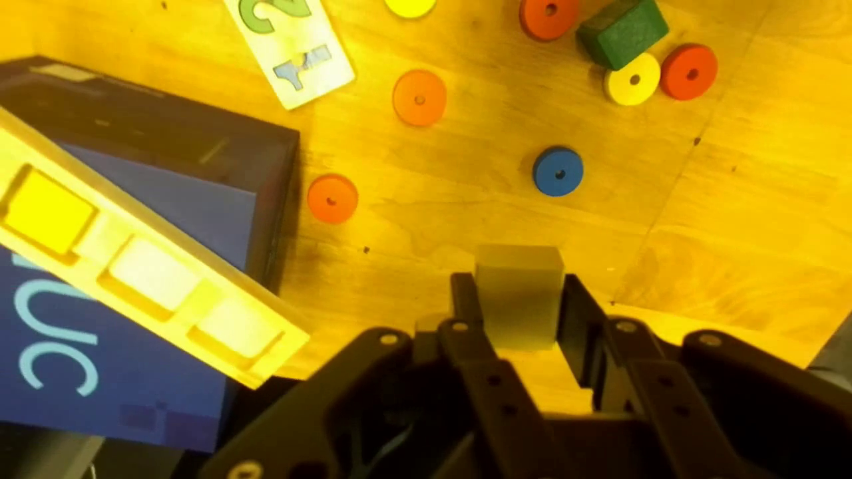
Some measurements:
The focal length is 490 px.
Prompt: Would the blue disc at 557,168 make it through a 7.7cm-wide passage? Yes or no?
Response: Yes.

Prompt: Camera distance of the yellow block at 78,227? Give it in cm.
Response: ~23.2cm.

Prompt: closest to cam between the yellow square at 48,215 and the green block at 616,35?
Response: The yellow square.

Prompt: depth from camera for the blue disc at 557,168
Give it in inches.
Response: ~14.3in.

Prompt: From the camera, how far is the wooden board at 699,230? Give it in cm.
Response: ~40.5cm.

